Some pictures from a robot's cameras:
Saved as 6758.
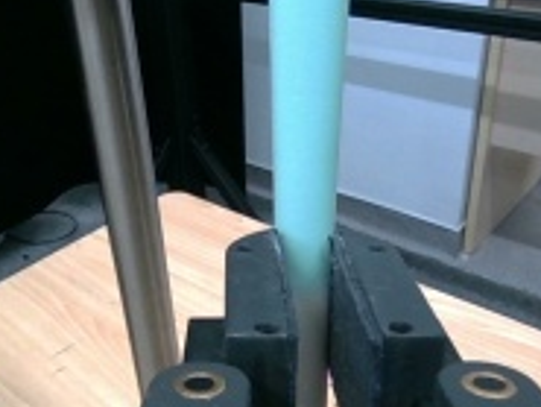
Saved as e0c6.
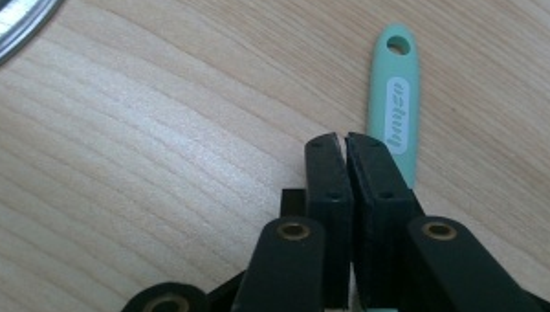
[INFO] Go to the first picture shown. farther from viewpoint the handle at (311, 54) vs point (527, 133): point (527, 133)
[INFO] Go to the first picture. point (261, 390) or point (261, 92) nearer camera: point (261, 390)
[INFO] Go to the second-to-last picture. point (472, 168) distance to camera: 1.6 meters
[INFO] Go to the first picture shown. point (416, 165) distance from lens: 1.7 meters
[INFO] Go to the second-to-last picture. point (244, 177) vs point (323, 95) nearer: point (323, 95)
